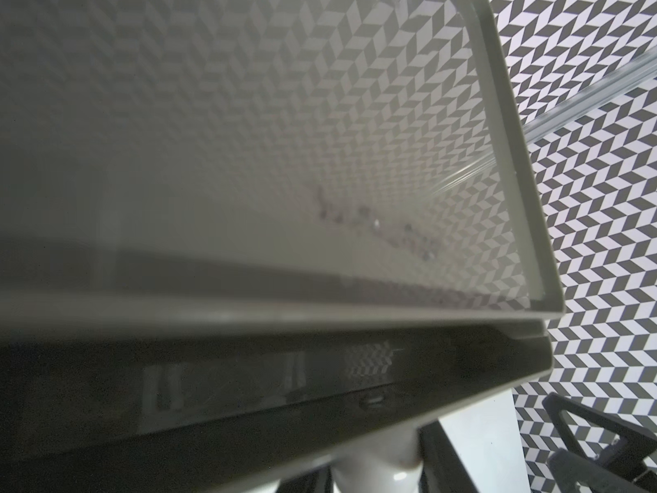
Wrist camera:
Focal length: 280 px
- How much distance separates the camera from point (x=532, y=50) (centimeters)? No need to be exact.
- 43 centimeters
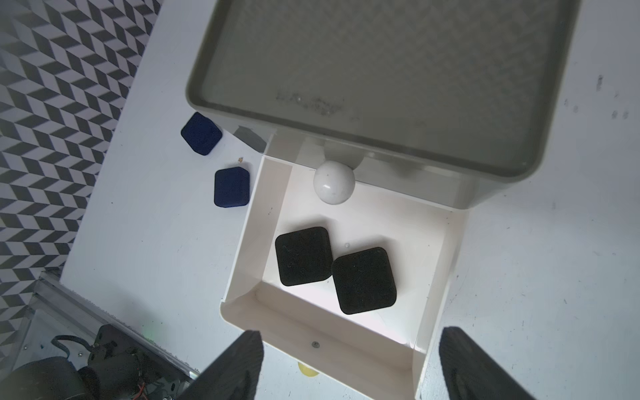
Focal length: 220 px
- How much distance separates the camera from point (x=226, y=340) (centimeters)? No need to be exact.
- 35 centimeters
